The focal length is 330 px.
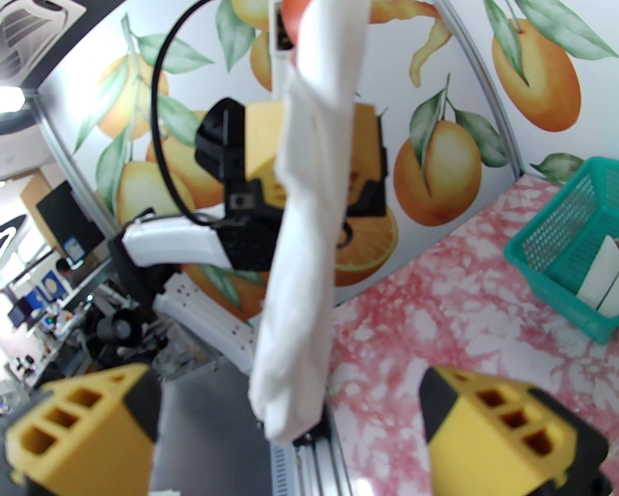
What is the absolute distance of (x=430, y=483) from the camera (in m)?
0.28

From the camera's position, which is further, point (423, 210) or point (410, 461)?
point (423, 210)

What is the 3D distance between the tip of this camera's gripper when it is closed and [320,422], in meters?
0.48

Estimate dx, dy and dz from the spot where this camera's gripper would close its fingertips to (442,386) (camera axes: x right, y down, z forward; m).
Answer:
(0.042, -0.005, -0.012)

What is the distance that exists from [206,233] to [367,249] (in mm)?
552

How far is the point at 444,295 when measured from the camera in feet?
1.88

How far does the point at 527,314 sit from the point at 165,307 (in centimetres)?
57.6

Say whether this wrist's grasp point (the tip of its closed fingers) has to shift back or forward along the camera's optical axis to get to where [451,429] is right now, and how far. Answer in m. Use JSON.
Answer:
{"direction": "back", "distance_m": 0.022}

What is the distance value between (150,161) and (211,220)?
45.3 centimetres

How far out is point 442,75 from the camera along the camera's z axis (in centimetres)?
66.6

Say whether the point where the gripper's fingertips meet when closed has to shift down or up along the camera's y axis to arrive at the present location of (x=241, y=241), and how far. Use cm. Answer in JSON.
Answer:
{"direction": "up", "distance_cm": 4.2}

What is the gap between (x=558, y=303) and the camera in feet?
1.08

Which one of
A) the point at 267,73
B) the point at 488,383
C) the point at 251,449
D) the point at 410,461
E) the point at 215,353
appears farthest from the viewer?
the point at 215,353

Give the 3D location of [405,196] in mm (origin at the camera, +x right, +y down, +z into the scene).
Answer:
(285, -91, 765)

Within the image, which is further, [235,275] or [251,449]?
[235,275]

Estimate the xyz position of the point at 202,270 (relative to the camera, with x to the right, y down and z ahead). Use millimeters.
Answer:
(-220, 90, 788)

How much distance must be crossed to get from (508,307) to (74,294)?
3.615ft

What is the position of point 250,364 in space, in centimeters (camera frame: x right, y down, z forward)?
(-6.1, 20.0, 46.4)

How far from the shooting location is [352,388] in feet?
1.70

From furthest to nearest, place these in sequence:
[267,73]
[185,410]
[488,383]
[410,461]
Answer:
[185,410], [267,73], [410,461], [488,383]

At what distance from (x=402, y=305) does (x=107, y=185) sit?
73.6 centimetres

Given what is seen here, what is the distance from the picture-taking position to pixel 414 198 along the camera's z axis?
76.7 cm

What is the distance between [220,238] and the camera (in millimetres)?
322

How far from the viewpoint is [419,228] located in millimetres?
794

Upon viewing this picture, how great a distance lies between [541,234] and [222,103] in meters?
0.52

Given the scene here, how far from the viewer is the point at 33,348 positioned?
2.45m
